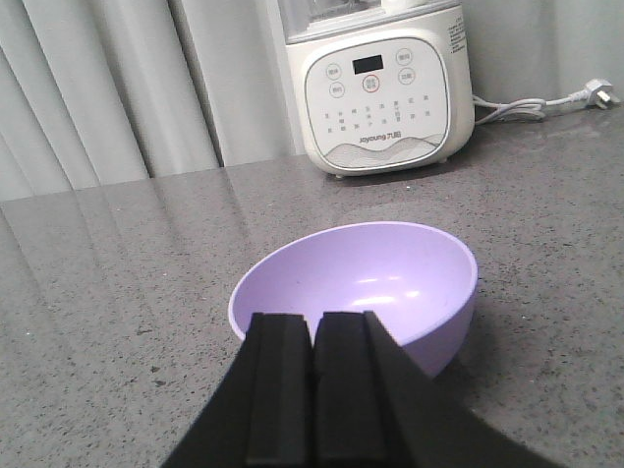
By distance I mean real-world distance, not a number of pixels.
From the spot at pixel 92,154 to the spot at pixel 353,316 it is 823 millimeters.
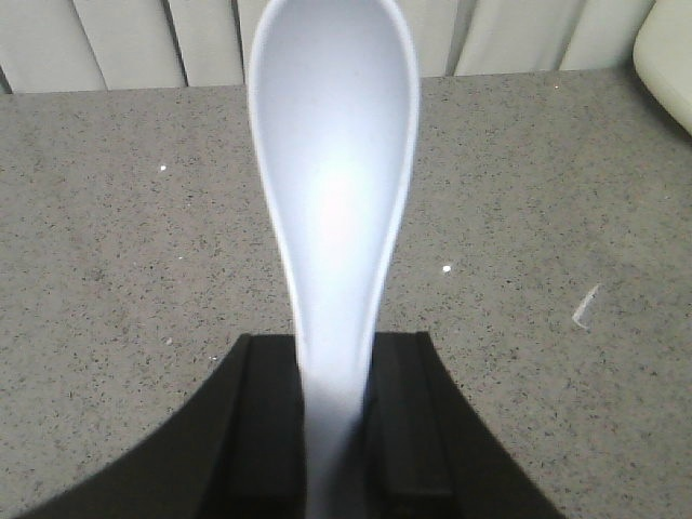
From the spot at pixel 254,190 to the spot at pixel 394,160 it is 385 millimeters.
